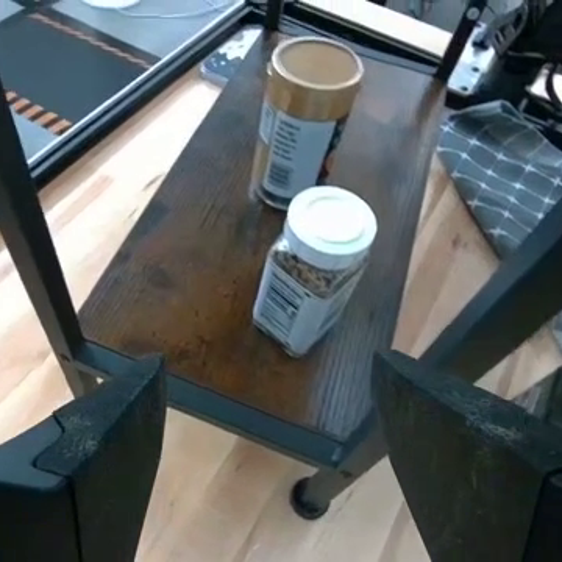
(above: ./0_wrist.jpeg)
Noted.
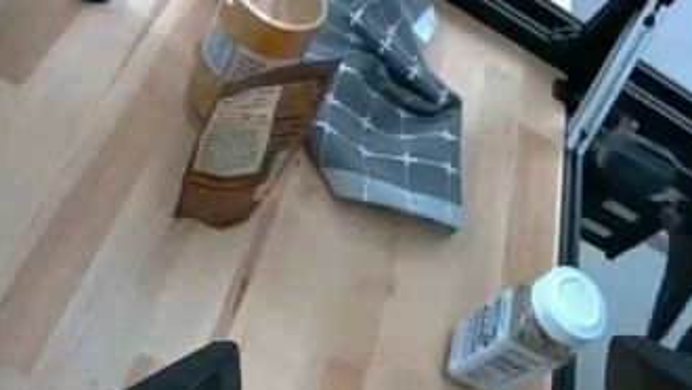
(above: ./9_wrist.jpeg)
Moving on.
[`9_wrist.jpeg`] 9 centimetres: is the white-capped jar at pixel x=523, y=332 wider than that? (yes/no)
No.
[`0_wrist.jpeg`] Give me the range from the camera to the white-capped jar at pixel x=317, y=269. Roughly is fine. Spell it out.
Twenty-seven centimetres.
